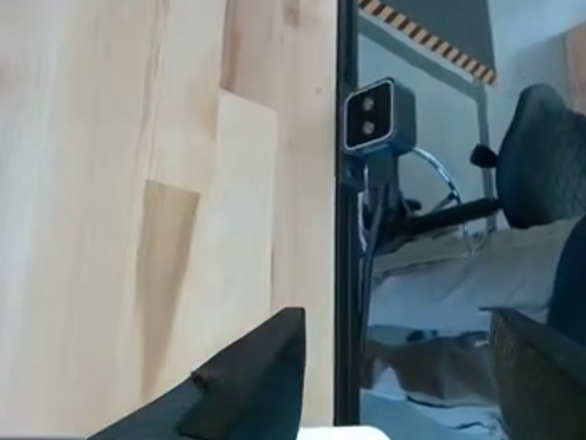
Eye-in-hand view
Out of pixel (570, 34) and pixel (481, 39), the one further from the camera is pixel (570, 34).
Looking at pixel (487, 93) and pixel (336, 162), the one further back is pixel (487, 93).
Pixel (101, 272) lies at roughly 282 millimeters from the camera.
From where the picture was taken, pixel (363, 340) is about 376 millimeters away.
